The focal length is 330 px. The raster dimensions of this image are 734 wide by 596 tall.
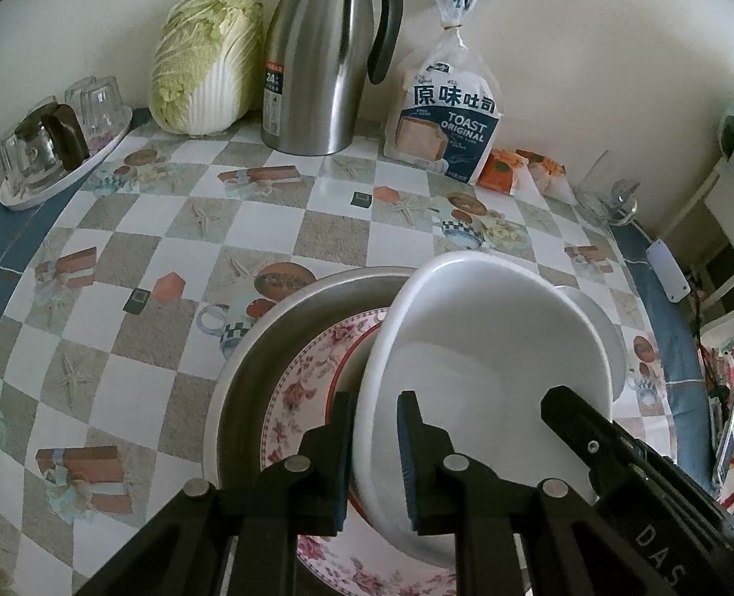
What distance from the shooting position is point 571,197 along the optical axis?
0.443 metres

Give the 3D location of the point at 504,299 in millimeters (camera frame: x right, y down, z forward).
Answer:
(58, 0, 129)

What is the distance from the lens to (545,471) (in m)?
0.125

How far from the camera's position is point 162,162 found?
33.4 centimetres

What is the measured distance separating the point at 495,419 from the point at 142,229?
1.131 feet

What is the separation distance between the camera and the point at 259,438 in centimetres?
14.7

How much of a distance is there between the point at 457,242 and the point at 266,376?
25.1cm

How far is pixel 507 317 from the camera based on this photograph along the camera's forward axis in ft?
0.444

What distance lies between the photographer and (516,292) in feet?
0.413

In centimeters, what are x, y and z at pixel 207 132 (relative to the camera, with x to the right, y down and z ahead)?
(-21.3, -22.5, 36.0)

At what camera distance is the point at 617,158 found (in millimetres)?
437

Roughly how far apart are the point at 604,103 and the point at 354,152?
1.420 ft

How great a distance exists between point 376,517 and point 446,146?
400mm

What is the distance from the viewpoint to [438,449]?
3.22 inches

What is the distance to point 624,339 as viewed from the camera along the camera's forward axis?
1.047 feet

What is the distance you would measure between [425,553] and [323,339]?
129 mm

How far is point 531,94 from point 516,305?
45.4cm

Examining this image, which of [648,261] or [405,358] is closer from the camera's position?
[405,358]

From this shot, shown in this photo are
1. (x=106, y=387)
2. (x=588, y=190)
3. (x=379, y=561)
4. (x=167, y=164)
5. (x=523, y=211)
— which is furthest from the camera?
(x=588, y=190)

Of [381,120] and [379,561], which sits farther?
[381,120]

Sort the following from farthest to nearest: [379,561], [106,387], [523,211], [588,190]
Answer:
[588,190], [523,211], [106,387], [379,561]

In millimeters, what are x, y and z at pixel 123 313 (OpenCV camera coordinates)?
(-207, 10, 222)
